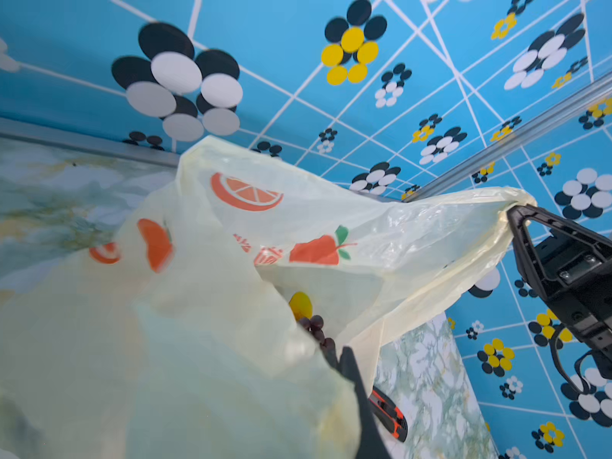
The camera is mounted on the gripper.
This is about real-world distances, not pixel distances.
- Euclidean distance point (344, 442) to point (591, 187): 32.0 in
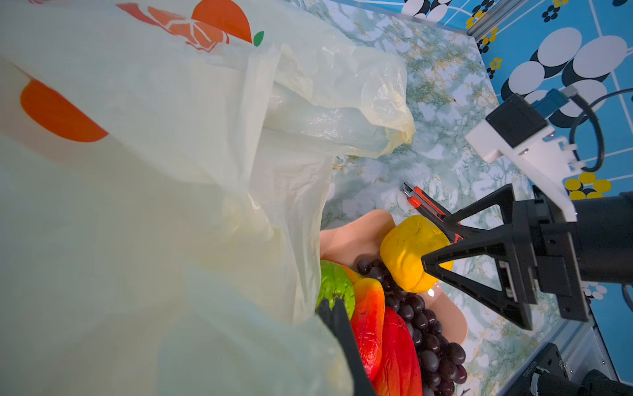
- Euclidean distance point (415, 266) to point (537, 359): 17.1 in
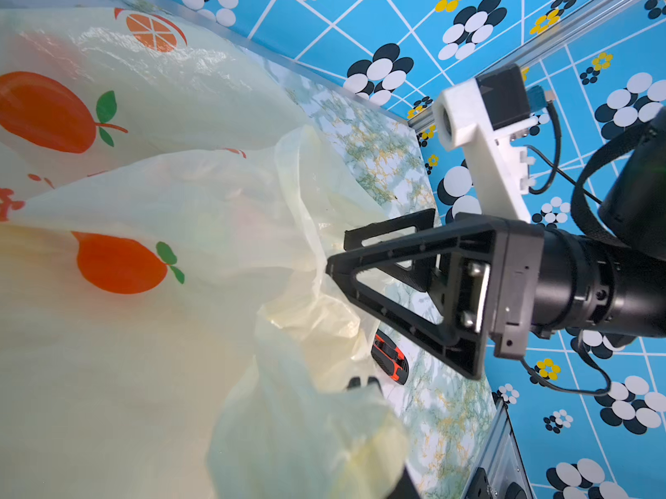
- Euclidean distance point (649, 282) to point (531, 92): 4.7 in
